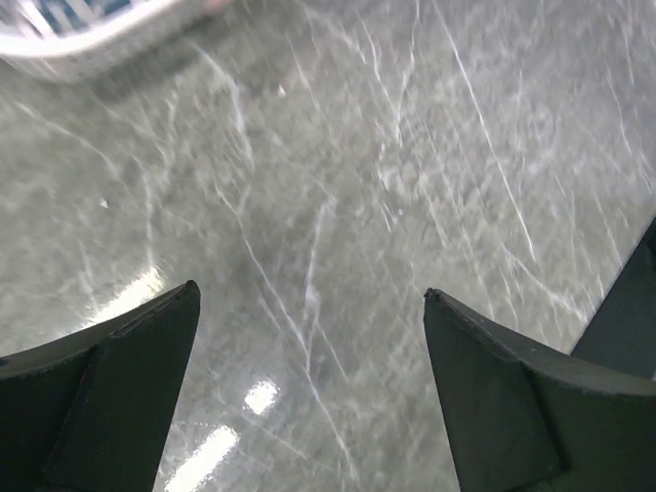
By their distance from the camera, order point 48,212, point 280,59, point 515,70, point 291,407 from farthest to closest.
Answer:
point 515,70, point 280,59, point 291,407, point 48,212

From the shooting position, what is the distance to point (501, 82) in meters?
0.455

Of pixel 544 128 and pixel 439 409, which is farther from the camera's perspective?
pixel 544 128

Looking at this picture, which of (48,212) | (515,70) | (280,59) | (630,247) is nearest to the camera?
(48,212)

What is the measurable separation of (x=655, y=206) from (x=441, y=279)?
35.3cm

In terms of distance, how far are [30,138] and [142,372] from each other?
28.0cm

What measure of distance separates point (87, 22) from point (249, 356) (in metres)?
0.262

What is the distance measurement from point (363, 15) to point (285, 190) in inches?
8.02

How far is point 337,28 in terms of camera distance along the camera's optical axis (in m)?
0.391

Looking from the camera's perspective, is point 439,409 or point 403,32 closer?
point 439,409

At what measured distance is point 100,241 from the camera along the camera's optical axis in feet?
0.992

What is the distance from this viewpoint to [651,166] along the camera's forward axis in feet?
1.737

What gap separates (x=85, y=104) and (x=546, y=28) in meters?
0.520

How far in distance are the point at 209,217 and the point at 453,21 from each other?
1.138 feet

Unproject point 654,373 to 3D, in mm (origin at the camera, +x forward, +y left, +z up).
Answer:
(482, -398, -152)

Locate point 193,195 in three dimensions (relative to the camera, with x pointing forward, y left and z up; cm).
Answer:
(32.9, 10.9, 4.4)

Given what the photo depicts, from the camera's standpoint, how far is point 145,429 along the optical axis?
0.347 ft

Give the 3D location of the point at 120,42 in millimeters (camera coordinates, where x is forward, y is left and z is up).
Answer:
(268, 139, 139)

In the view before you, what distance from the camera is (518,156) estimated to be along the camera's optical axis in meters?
0.452

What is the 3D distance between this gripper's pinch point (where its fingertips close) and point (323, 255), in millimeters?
212

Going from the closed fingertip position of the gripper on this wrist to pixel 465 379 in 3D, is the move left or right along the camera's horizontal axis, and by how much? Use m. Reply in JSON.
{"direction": "right", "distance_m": 0.043}

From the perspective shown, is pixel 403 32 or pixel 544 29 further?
pixel 544 29

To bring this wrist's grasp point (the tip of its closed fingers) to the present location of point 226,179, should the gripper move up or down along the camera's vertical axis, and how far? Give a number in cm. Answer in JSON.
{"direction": "up", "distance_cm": 7.6}

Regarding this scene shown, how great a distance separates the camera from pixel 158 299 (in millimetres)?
125

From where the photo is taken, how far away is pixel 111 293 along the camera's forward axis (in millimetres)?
301

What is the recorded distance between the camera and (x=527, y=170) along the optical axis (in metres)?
0.454

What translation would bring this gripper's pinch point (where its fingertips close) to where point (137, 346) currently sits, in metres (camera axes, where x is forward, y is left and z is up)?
(-0.048, 0.042, -0.007)
